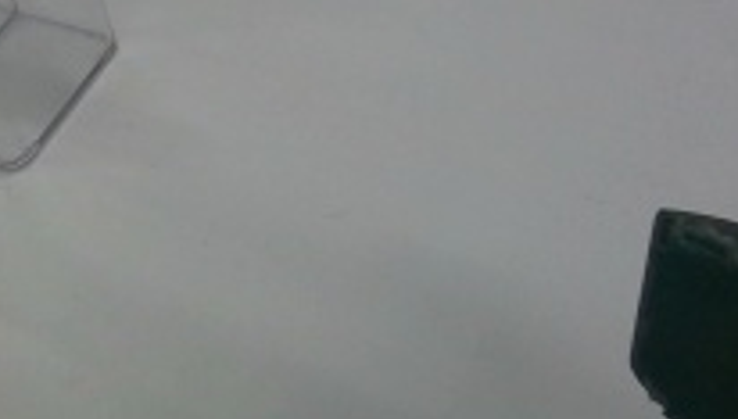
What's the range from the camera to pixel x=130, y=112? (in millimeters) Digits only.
223
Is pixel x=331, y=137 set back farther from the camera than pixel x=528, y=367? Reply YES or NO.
YES
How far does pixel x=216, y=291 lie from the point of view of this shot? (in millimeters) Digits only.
190
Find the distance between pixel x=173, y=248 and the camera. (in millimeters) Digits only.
197
